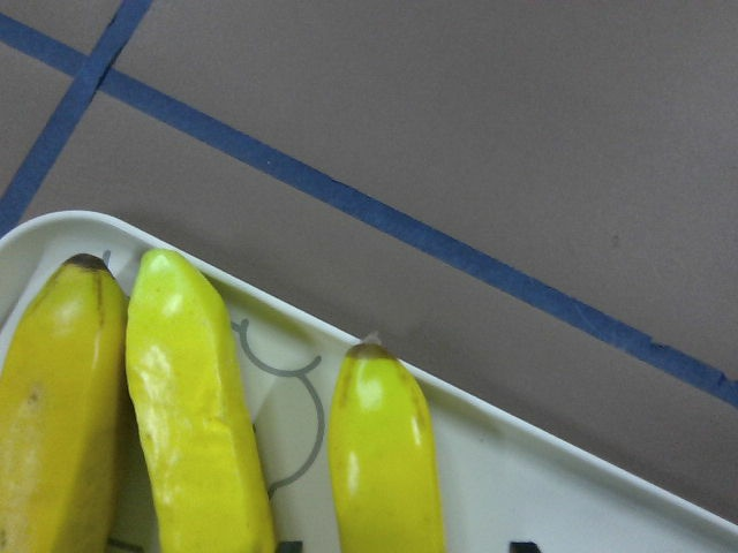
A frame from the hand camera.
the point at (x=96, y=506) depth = 0.15 m
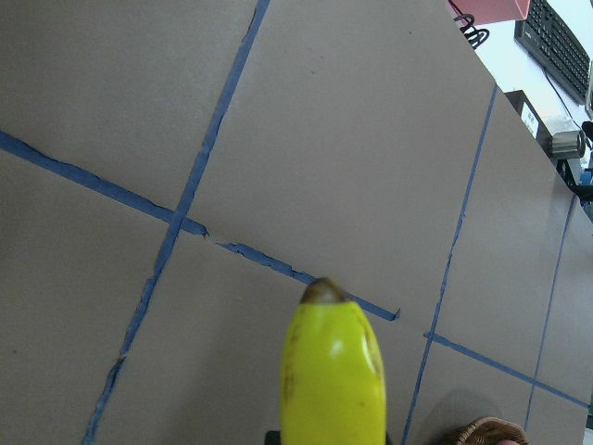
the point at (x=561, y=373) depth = 0.92 m
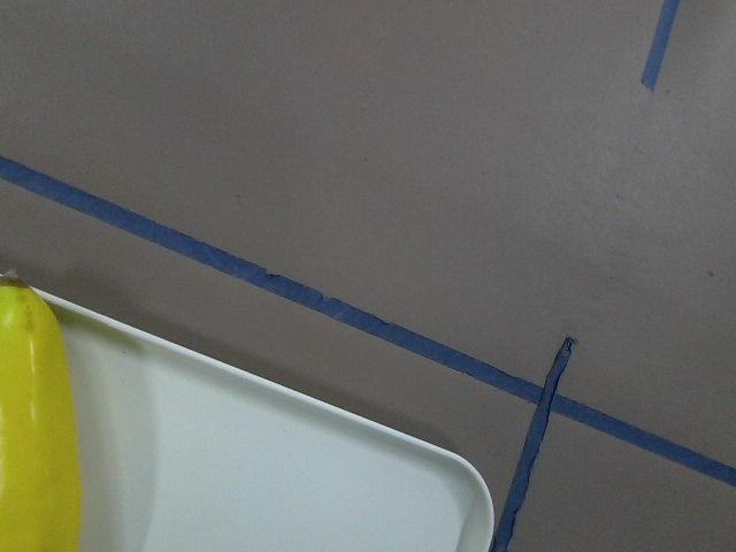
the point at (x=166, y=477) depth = 0.25 m
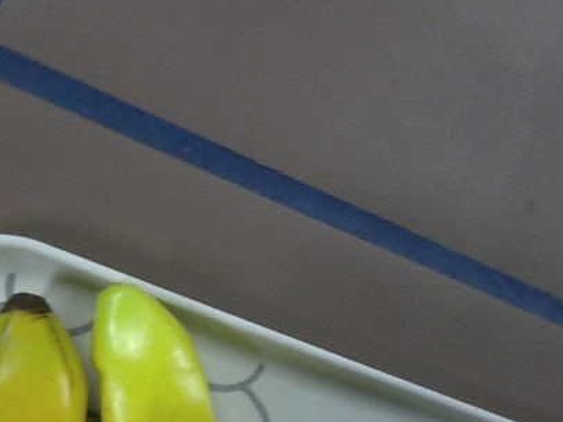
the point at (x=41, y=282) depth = 0.19 m
